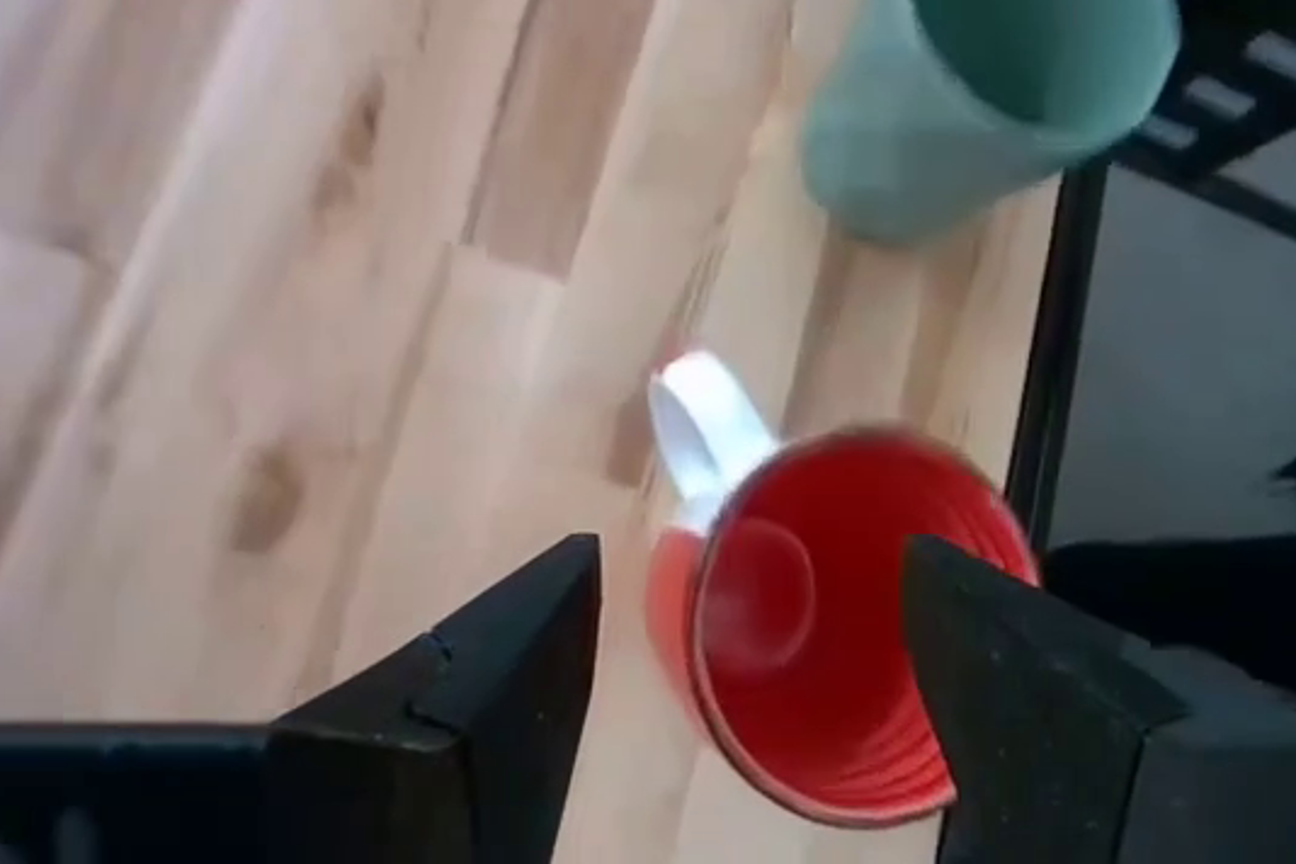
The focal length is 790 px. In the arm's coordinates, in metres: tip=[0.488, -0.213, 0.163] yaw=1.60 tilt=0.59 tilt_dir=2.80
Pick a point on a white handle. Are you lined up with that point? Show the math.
White handle: at (709, 425)
Going straight down, the gripper lands at: (669, 579)
Offset right in the picture ≈ 0.013 m
Offset up in the picture ≈ 0.037 m
Picture right, in the arm's axes = (cos(yaw), sin(yaw)) = (cos(1.60), sin(1.60)) = (-0.029, 1.000)
Picture up, in the arm's axes = (-sin(yaw), cos(yaw)) = (-1.000, -0.029)
Move = offset right × picture right + offset up × picture up = 0.013 × (-0.029, 1.000) + 0.037 × (-1.000, -0.029) = (-0.037, 0.012) m
New position = tip + move = (0.488, -0.213) + (-0.037, 0.012) = (0.451, -0.201) m
Distance to move = √((-0.037)² + 0.012²) = 0.039 m
Lined up (within 0.02 m)? 0.039 ≥ 0.02, so no
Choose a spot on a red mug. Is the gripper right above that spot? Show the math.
Red mug: at (860, 775)
Going straight down, the gripper lands at: (669, 579)
Offset right in the picture ≈ 0.047 m
Offset up in the picture ≈ -0.045 m
Picture right, in the arm's axes = (cos(yaw), sin(yaw)) = (cos(1.60), sin(1.60)) = (-0.029, 1.000)
Picture up, in the arm's axes = (-sin(yaw), cos(yaw)) = (-1.000, -0.029)
Move = offset right × picture right + offset up × picture up = 0.047 × (-0.029, 1.000) + (-0.045) × (-1.000, -0.029) = (0.044, 0.048) m
New position = tip + move = (0.488, -0.213) + (0.044, 0.048) = (0.532, -0.165) m
Distance to move = √(0.044² + 0.048²) = 0.065 m
Lined up (within 0.02 m)? 0.065 ≥ 0.02, so no
